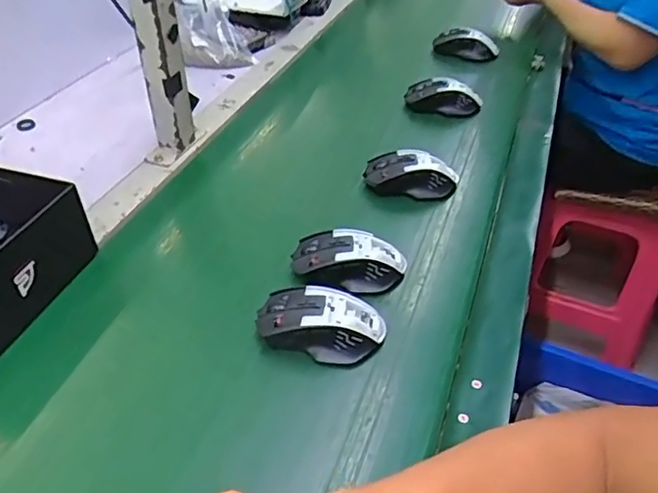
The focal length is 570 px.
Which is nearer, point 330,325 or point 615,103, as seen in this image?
point 330,325

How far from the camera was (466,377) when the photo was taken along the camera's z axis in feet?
1.633

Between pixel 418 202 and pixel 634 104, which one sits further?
pixel 634 104

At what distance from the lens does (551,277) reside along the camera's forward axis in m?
1.628

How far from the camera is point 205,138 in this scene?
0.785 meters

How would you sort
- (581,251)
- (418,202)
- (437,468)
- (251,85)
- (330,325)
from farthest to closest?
(581,251), (251,85), (418,202), (330,325), (437,468)

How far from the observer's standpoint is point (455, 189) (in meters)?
0.702

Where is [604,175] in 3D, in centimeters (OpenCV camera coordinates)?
(55.9, -14.4, 114.6)

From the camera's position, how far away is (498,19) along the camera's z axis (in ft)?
4.079

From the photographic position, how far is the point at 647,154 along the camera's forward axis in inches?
43.56

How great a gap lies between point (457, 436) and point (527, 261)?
241 mm

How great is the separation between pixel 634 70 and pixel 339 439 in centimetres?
90.3

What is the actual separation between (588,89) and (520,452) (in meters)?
0.891

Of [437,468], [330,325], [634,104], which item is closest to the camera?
[437,468]

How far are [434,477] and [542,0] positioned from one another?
1016 millimetres

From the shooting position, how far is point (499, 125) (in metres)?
0.839

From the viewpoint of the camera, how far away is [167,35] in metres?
0.662

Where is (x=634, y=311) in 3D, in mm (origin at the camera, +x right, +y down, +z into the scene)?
(699, 148, 1296)

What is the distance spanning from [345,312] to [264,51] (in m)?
0.648

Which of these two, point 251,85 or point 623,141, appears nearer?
point 251,85

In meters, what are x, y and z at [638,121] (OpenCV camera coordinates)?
(0.586, -0.237, 1.070)

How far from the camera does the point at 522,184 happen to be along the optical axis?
2.420ft

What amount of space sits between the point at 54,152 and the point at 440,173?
0.523 m
